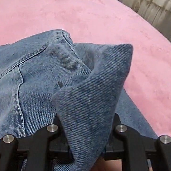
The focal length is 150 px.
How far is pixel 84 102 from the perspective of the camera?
71mm

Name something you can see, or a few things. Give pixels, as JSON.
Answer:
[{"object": "denim jacket", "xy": [26, 85]}, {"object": "bed", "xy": [151, 52]}]

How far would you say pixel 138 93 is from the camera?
13.63 inches

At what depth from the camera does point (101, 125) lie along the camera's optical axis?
0.235 ft

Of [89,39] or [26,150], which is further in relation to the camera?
[89,39]

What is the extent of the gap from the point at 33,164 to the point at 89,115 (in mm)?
35

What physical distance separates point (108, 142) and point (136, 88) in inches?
12.01

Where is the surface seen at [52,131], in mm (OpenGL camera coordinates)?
(-18, -25, -75)

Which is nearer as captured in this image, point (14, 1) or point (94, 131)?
point (94, 131)

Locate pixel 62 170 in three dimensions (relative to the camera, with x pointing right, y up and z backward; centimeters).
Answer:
(-1.3, -4.8, -7.2)

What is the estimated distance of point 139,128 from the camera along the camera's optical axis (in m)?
0.180

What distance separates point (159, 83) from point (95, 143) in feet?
1.195

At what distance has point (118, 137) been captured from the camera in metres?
0.077

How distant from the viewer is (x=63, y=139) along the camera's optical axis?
73 millimetres

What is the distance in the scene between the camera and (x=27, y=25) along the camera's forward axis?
1.637 ft

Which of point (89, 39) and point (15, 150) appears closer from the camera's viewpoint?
point (15, 150)

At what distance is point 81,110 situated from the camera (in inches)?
2.78
